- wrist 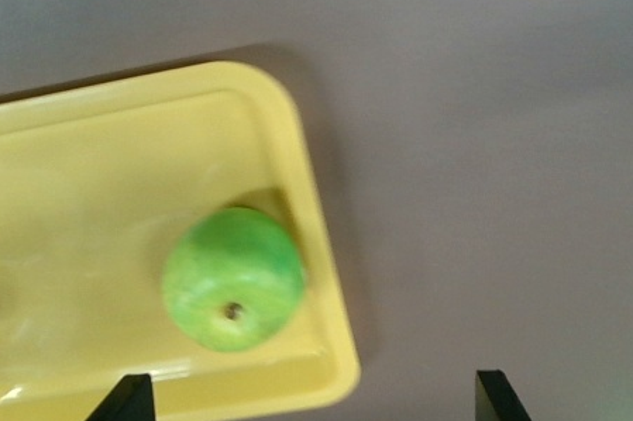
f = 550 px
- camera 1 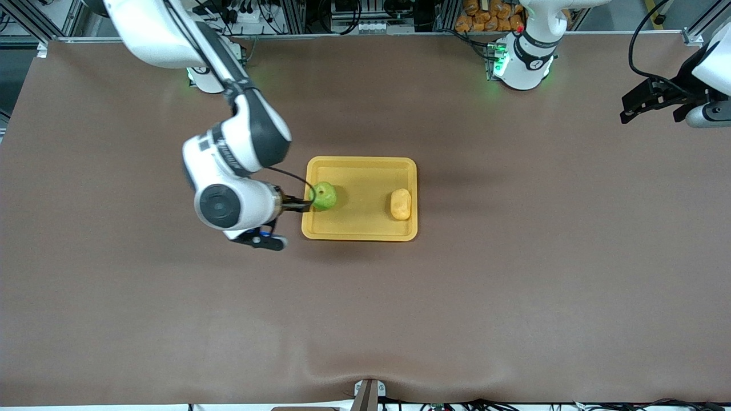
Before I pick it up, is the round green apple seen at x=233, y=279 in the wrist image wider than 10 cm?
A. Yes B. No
B.
